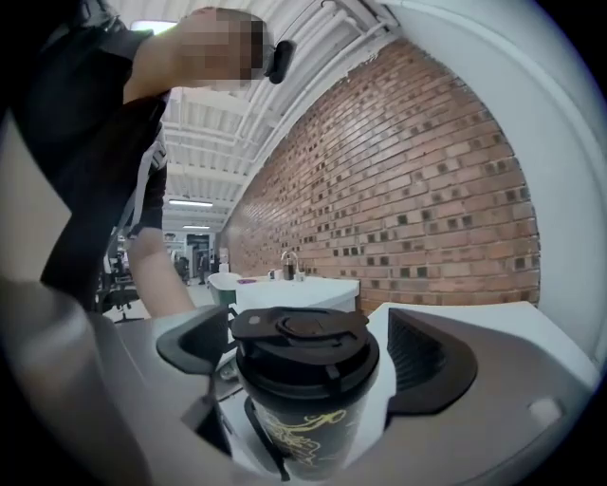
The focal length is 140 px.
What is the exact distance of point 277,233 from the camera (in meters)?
1.54

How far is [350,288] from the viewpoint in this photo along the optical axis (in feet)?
2.35

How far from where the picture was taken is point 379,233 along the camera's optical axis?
0.67 m

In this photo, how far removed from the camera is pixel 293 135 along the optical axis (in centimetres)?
137.2

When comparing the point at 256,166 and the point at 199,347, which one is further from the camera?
the point at 256,166

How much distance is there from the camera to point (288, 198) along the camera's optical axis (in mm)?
1377

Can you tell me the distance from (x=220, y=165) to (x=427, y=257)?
3.48m

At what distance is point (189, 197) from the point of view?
3.34m

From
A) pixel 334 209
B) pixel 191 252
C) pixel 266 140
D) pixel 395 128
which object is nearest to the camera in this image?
pixel 395 128

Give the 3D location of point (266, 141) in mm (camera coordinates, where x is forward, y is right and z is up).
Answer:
(1640, -537, 1264)

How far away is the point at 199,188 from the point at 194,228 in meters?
1.40

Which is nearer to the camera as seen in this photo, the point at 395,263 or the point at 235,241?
the point at 395,263

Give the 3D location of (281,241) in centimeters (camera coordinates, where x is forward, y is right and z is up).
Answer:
(147.1, -27.7, -3.3)

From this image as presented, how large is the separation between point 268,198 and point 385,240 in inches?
59.61

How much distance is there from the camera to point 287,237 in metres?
1.37

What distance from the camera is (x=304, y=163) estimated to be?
46.65 inches

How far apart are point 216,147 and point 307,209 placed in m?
2.24
